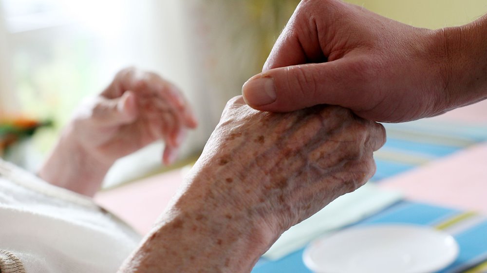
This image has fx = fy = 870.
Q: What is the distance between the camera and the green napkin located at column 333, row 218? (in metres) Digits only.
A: 0.831
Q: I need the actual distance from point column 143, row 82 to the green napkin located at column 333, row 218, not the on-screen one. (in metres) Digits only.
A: 0.228
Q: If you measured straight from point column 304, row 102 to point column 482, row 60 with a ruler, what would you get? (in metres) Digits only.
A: 0.127
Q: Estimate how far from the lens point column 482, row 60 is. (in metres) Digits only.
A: 0.587
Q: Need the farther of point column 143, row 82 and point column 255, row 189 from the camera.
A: point column 143, row 82
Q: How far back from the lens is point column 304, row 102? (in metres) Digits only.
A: 0.568
